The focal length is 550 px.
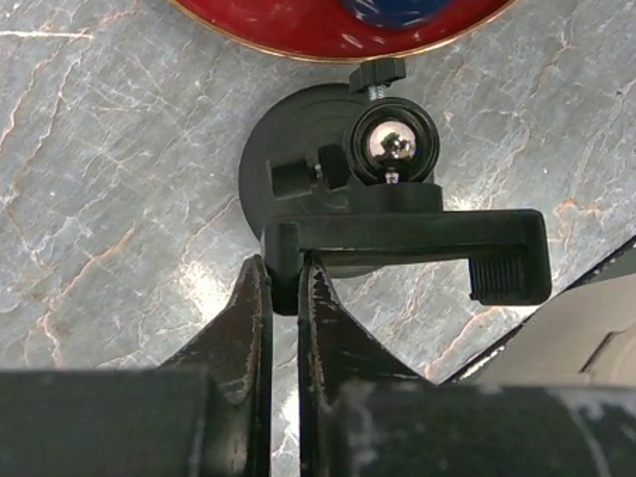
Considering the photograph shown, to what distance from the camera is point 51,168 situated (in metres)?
0.318

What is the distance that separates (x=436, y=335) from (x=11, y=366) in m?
0.251

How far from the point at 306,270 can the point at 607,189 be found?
0.885ft

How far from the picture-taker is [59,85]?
0.316 meters

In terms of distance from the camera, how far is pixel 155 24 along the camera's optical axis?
317 mm

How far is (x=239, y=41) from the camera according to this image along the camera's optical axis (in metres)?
0.294

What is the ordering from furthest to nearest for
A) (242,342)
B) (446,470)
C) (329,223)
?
1. (329,223)
2. (242,342)
3. (446,470)

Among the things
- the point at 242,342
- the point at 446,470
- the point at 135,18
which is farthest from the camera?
the point at 135,18

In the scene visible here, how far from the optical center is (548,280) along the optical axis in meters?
0.148

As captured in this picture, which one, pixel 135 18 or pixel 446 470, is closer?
pixel 446 470

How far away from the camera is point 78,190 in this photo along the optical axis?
1.047ft

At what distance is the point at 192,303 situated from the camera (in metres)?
0.325

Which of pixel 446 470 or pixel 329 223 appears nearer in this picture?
pixel 446 470

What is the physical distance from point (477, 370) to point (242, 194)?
17.2 cm

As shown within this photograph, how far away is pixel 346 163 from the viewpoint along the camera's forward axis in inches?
6.47

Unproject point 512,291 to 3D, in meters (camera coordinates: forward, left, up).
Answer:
(0.152, -0.053, -0.014)

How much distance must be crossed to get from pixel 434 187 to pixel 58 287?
0.832 ft

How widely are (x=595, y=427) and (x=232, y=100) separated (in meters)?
0.310

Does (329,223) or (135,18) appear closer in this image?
(329,223)

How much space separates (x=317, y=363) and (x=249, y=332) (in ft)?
0.058

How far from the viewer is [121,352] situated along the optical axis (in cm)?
32.4

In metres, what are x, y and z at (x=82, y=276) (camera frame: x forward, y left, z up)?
(0.321, 0.139, -0.022)

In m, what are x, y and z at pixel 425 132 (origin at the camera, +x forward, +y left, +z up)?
(0.158, -0.031, 0.030)
